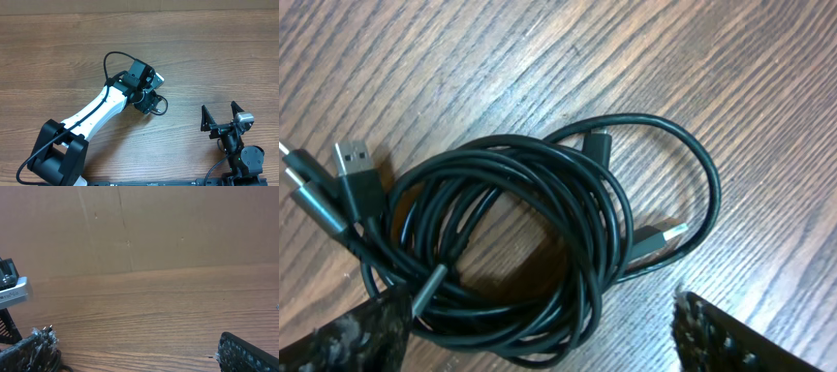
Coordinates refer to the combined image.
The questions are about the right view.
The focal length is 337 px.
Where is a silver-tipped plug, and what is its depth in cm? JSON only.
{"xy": [660, 237], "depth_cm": 15.1}
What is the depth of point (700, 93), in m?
0.163
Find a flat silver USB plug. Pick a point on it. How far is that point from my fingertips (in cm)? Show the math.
Where the fingertips would meet: pixel (544, 305), depth ~ 9.5 cm
Flat silver USB plug: pixel (354, 164), depth ~ 12.7 cm
Ahead = object depth - fingertip depth = 12.7 - 9.5 = 3.2 cm
Right of the fingertips ~ -7.3 cm
Down from the fingertips ~ -4.2 cm
Total distance = sqrt(ahead**2 + right**2 + down**2) = sqrt(3.2**2 + (-7.3)**2 + (-4.2)**2) = 9.0 cm
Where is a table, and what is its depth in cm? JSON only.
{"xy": [753, 62], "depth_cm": 16.4}
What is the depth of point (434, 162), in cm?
13.9
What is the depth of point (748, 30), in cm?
16.3
